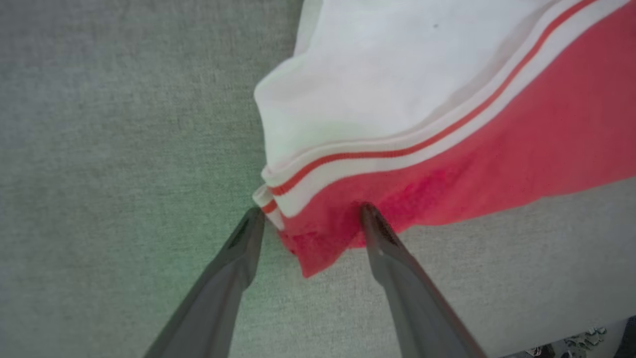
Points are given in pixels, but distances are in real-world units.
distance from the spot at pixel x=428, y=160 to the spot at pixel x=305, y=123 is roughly 0.058 m
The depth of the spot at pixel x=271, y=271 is 0.121 m.
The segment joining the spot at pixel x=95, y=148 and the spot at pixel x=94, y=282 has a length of 0.066 m.
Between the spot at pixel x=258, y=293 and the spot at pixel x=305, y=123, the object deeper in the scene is the spot at pixel x=258, y=293.
